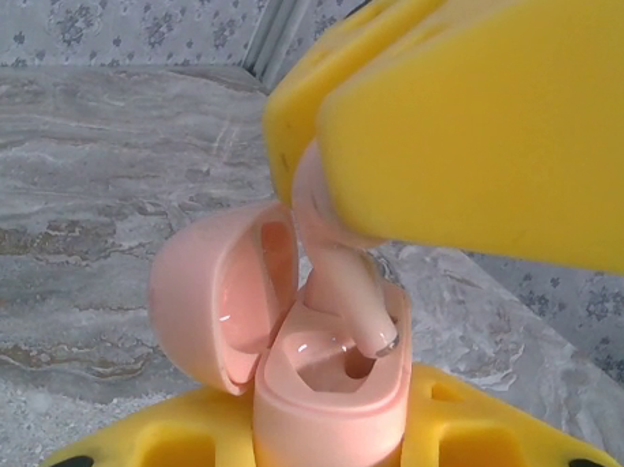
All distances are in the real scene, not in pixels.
Point (x=215, y=428) and point (x=68, y=66) sit about 59.6 cm from each other.
Looking at point (x=60, y=170) and the pink charging case at pixel (x=327, y=420), the one further back is point (x=60, y=170).
Seen from the camera, of point (x=412, y=433) and point (x=109, y=109) the further one is point (x=109, y=109).
The camera depth at point (x=194, y=151) is 55.6 cm.
Point (x=68, y=66) and point (x=215, y=428) differ in depth, and the closer of them is point (x=215, y=428).
